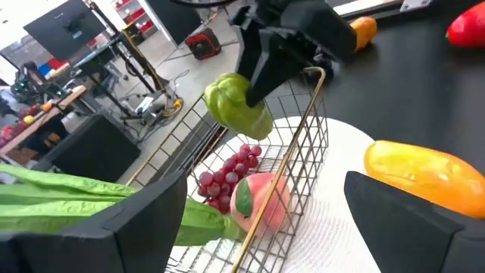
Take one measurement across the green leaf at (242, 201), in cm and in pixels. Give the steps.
True size: about 4.1 cm
Endpoints: (240, 181), (245, 216)
Size in the image = sqrt((245 - 240)^2 + (216 - 181)^2) = 35 px
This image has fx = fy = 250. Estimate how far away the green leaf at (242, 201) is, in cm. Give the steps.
Depth = focal length * true size / size in the image = 250 * 4.1 / 35 = 29.3 cm
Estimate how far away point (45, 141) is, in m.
2.75
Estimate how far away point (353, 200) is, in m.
0.10
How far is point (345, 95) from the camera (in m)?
0.44
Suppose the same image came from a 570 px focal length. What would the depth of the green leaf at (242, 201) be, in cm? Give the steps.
Depth = focal length * true size / size in the image = 570 * 4.1 / 35 = 66.8 cm
